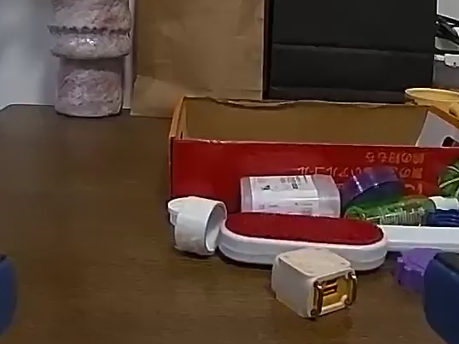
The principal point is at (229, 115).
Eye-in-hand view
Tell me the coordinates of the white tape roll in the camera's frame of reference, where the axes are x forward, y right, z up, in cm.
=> (48.1, -2.1, -9.0)
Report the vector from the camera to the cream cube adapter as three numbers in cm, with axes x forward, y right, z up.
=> (39.7, 5.8, -11.5)
